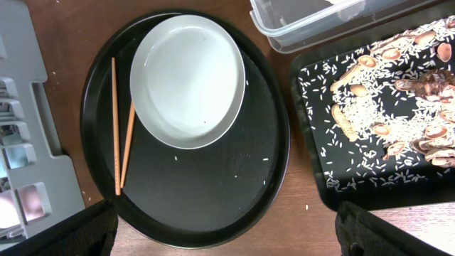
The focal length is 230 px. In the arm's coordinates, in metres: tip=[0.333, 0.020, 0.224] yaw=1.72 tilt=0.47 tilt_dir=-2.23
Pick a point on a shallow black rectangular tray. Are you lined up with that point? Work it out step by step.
Shallow black rectangular tray: pixel (434, 191)
Spot straight below the gripper: (282, 140)
Gap right in the picture: about 0.160 m
Gap up in the picture: about -0.045 m
Picture right, in the arm's axes = (cos(yaw), sin(yaw)) = (cos(1.72), sin(1.72)) = (-0.149, 0.989)
Picture up, in the arm's axes = (-sin(yaw), cos(yaw)) = (-0.989, -0.149)
Move = gap right * picture right + gap up * picture up = 0.160 * (-0.149, 0.989) + (-0.045) * (-0.989, -0.149) = (0.021, 0.165) m
New position = tip + move = (0.333, 0.020) + (0.021, 0.165) = (0.354, 0.185) m
Distance to move = sqrt(0.021^2 + 0.165^2) = 0.166 m
Lined up (within 0.02 m)? 0.166 >= 0.02, so no
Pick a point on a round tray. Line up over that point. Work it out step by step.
Round tray: pixel (197, 195)
Spot straight below the gripper: (282, 140)
Gap right in the picture: about -0.129 m
Gap up in the picture: about -0.097 m
Picture right, in the arm's axes = (cos(yaw), sin(yaw)) = (cos(1.72), sin(1.72)) = (-0.149, 0.989)
Picture up, in the arm's axes = (-sin(yaw), cos(yaw)) = (-0.989, -0.149)
Move = gap right * picture right + gap up * picture up = -0.129 * (-0.149, 0.989) + (-0.097) * (-0.989, -0.149) = (0.115, -0.113) m
New position = tip + move = (0.333, 0.020) + (0.115, -0.113) = (0.448, -0.093) m
Distance to move = sqrt(0.115^2 + (-0.113)^2) = 0.161 m
Lined up before the move (within 0.02 m)? 0.161 >= 0.02, so no
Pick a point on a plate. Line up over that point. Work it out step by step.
Plate: pixel (187, 77)
Spot straight below the gripper: (282, 140)
Gap right in the picture: about -0.142 m
Gap up in the picture: about 0.086 m
Picture right, in the arm's axes = (cos(yaw), sin(yaw)) = (cos(1.72), sin(1.72)) = (-0.149, 0.989)
Picture up, in the arm's axes = (-sin(yaw), cos(yaw)) = (-0.989, -0.149)
Move = gap right * picture right + gap up * picture up = -0.142 * (-0.149, 0.989) + 0.086 * (-0.989, -0.149) = (-0.064, -0.153) m
New position = tip + move = (0.333, 0.020) + (-0.064, -0.153) = (0.269, -0.133) m
Distance to move = sqrt((-0.064)^2 + (-0.153)^2) = 0.166 m
Lined up before the move (within 0.02 m)? 0.166 >= 0.02, so no
